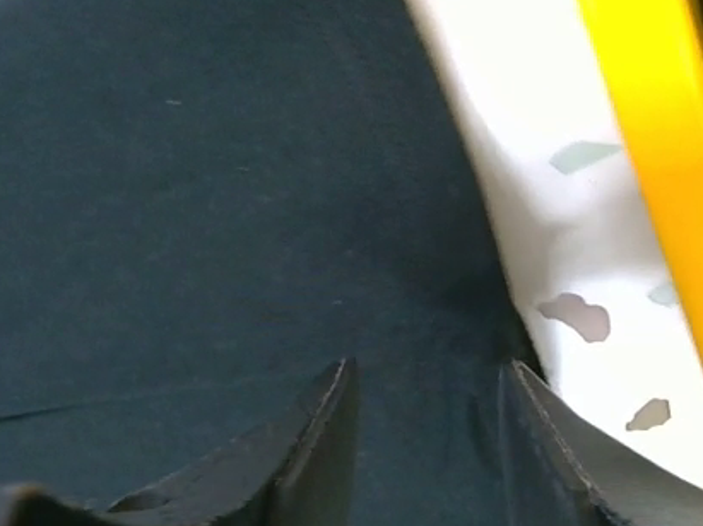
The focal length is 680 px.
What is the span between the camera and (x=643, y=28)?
0.076 metres

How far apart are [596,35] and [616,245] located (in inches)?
3.39

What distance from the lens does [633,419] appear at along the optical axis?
0.574ft

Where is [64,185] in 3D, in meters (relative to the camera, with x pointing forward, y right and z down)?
(0.209, -0.084, -0.023)

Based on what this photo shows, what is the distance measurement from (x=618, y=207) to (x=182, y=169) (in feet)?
0.377

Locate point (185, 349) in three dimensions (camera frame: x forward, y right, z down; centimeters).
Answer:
(22.3, -5.3, 2.8)

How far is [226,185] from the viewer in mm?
187

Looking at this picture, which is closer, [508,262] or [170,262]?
[508,262]

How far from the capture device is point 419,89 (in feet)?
0.504

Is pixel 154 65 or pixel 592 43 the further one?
pixel 154 65

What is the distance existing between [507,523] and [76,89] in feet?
0.589

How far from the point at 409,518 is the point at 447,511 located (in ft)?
0.048

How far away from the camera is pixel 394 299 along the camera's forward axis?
18.3 cm

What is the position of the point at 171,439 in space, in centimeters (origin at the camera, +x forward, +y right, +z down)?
(24.8, -6.4, 6.4)

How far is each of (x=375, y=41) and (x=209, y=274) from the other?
8.8 cm

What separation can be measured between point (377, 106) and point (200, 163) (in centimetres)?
5.4

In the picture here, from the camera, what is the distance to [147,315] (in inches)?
8.77

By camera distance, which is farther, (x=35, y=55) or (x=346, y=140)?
(x=35, y=55)

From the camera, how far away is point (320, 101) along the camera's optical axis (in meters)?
0.164

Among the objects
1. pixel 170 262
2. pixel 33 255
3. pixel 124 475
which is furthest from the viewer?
pixel 124 475

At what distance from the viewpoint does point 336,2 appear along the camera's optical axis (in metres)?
0.152

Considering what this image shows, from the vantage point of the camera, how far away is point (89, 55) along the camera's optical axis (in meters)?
0.184

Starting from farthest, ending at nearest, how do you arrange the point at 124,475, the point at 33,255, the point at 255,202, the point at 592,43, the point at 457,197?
the point at 124,475
the point at 33,255
the point at 255,202
the point at 457,197
the point at 592,43
